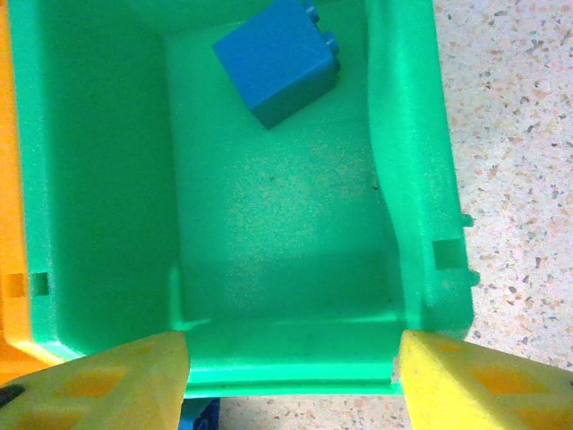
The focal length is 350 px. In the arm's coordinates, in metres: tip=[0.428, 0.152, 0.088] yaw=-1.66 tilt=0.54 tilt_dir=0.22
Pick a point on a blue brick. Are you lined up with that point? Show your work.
Blue brick: pixel (281, 64)
Going straight down, the gripper lands at: (319, 302)
Offset right in the picture ≈ -0.010 m
Offset up in the picture ≈ 0.096 m
Picture right, in the arm's axes = (cos(yaw), sin(yaw)) = (cos(-1.66), sin(-1.66)) = (-0.089, -0.996)
Picture up, in the arm's axes = (-sin(yaw), cos(yaw)) = (0.996, -0.089)
Move = offset right × picture right + offset up × picture up = -0.010 × (-0.089, -0.996) + 0.096 × (0.996, -0.089) = (0.097, 0.001) m
New position = tip + move = (0.428, 0.152) + (0.097, 0.001) = (0.525, 0.153) m
Length of the move = √(0.097² + 0.001²) = 0.097 m
Lined up (within 0.02 m)? 0.097 ≥ 0.02, so no
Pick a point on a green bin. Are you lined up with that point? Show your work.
Green bin: pixel (293, 244)
Going straight down, the gripper lands at: (319, 302)
Offset right in the picture ≈ -0.012 m
Offset up in the picture ≈ 0.026 m
Picture right, in the arm's axes = (cos(yaw), sin(yaw)) = (cos(-1.66), sin(-1.66)) = (-0.089, -0.996)
Picture up, in the arm's axes = (-sin(yaw), cos(yaw)) = (0.996, -0.089)
Move = offset right × picture right + offset up × picture up = -0.012 × (-0.089, -0.996) + 0.026 × (0.996, -0.089) = (0.027, 0.010) m
New position = tip + move = (0.428, 0.152) + (0.027, 0.010) = (0.455, 0.162) m
Length of the move = √(0.027² + 0.010²) = 0.029 m
Lined up (within 0.02 m)? 0.029 ≥ 0.02, so no
